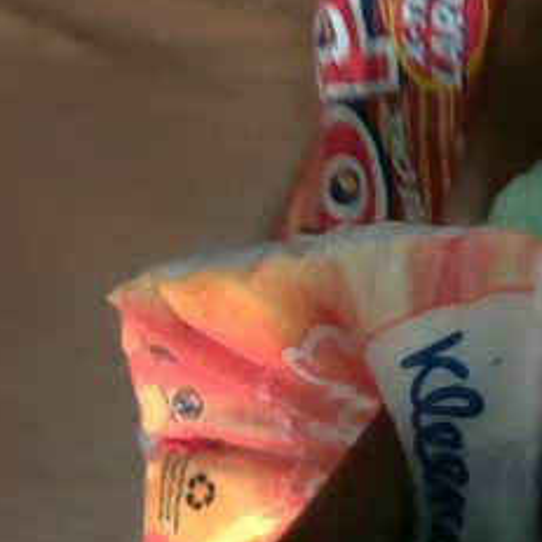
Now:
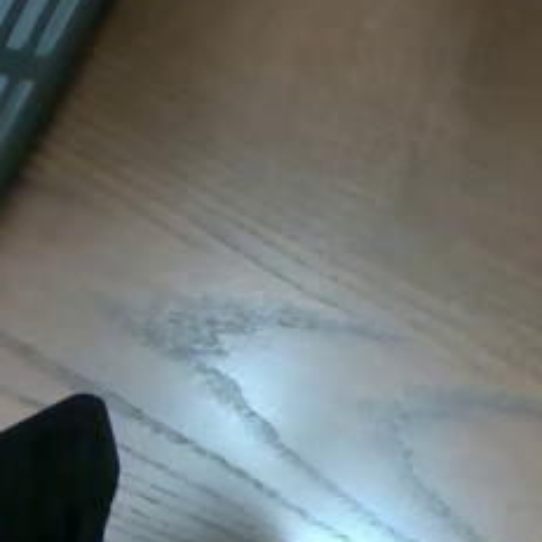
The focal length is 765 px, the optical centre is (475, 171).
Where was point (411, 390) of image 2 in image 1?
out of view
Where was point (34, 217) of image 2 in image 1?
out of view
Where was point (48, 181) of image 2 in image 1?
out of view
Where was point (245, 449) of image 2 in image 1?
out of view
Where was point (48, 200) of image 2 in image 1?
out of view
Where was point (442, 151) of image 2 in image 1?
out of view
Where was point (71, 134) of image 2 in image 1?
out of view
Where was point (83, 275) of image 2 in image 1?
out of view
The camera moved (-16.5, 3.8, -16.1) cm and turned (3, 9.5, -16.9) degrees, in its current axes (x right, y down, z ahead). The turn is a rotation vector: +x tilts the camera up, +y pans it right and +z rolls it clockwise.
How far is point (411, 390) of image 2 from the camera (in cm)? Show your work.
Match in image 1: out of view, so can't triangulate
Depth ≈ 32.9 cm
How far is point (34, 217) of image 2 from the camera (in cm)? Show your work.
Match in image 1: out of view, so can't triangulate
Depth ≈ 31.8 cm
